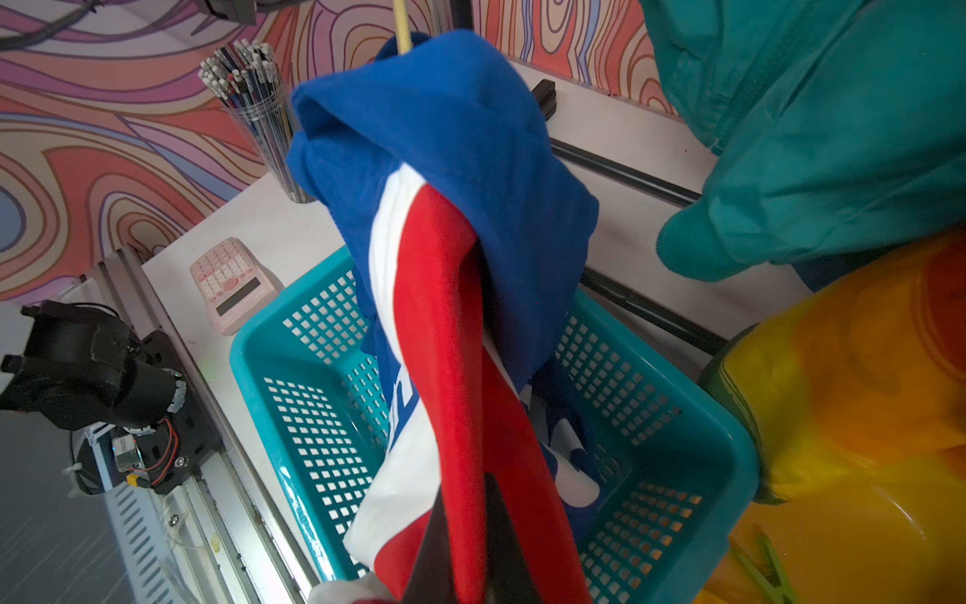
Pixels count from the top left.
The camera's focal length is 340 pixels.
- gripper-frame in-plane TCP move to the green clothespin: right: 9.3 inches and down: 8.3 inches
- end effector to the green clothespin axial: 3.2 inches
